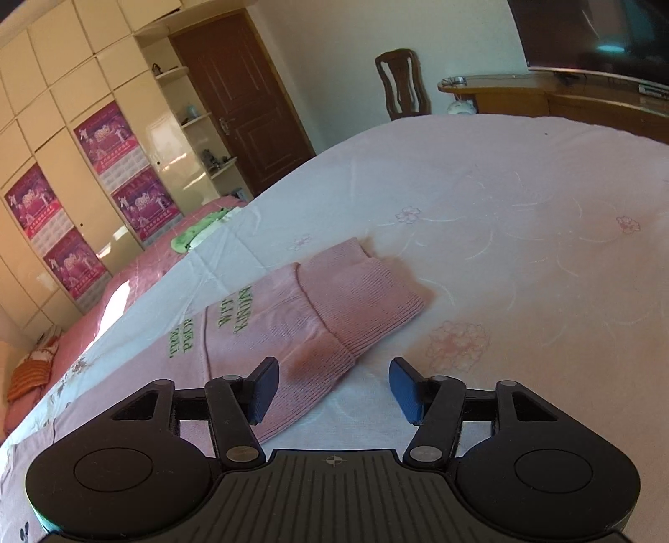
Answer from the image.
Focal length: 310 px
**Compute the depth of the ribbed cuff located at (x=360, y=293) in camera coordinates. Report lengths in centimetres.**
Maybe 20.9 centimetres.

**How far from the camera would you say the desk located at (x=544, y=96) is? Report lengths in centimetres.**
89.7 centimetres or so.

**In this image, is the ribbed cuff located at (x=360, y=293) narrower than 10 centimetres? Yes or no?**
Yes.

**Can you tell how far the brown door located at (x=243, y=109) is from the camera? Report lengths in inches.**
Estimated at 100.4 inches.

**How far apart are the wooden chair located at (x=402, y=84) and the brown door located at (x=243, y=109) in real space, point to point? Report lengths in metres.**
About 1.574 metres, straight-line.

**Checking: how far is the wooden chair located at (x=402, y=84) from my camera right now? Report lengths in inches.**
About 70.9 inches from the camera.

